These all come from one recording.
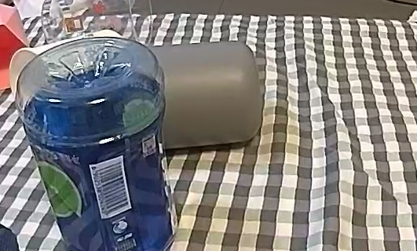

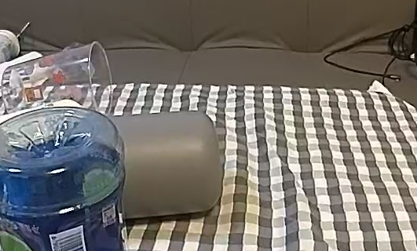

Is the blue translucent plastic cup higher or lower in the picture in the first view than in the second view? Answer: higher
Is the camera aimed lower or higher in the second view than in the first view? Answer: higher
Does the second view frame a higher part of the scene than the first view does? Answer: yes
